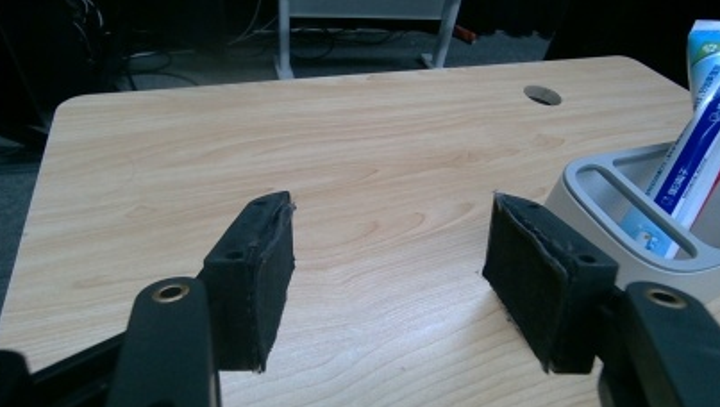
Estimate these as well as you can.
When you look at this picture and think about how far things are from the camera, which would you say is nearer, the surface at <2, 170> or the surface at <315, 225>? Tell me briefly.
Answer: The surface at <315, 225>, by the look of it.
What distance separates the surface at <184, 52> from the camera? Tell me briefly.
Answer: Roughly 1699 mm.
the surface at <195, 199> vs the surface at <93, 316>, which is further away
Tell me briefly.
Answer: The surface at <195, 199>, by depth.
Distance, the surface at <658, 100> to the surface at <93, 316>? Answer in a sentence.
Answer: I'd say 690 mm.
